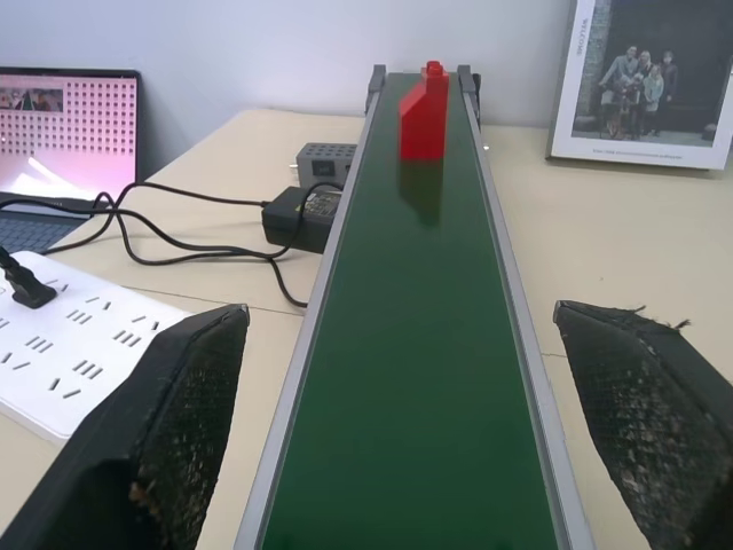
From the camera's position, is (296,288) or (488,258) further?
(296,288)

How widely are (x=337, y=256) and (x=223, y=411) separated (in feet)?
0.503

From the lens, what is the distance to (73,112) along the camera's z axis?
737 millimetres

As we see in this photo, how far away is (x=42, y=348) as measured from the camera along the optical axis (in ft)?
0.882

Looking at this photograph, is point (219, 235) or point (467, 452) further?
point (219, 235)

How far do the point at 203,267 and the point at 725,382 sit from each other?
1.170 feet

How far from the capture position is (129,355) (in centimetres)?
25.7

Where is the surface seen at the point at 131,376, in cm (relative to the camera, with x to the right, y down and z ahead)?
(-3.6, 1.5, 6.8)

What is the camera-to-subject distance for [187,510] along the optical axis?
68 mm

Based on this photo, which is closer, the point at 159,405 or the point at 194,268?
the point at 159,405

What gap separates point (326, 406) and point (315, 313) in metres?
0.049

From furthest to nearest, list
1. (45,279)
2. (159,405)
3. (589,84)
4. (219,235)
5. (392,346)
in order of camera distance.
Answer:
(589,84) > (219,235) > (45,279) > (392,346) > (159,405)

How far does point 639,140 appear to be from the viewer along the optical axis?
485 mm

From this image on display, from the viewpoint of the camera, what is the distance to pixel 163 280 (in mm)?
356

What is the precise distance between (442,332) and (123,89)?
738 mm

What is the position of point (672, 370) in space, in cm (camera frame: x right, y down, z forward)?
(4.5, 1.4, 6.6)

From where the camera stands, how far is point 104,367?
0.823 ft

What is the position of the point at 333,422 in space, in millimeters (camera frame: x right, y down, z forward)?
(-11, 51, 157)

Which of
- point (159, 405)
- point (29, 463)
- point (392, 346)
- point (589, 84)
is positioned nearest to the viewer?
point (159, 405)

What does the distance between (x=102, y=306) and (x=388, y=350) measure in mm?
215

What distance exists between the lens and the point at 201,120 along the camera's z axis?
73.5 centimetres

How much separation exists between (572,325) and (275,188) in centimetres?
41.5

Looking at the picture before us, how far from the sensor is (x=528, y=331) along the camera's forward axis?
18.8 cm
